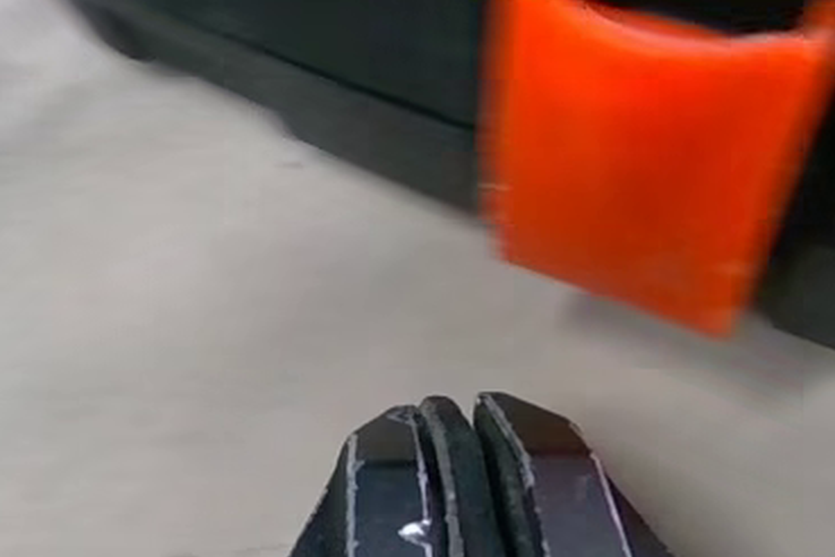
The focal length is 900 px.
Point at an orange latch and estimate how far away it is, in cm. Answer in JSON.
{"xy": [648, 139], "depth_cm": 7.7}
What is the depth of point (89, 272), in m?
0.14
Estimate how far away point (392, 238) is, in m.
0.13
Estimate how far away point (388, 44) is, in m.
0.10
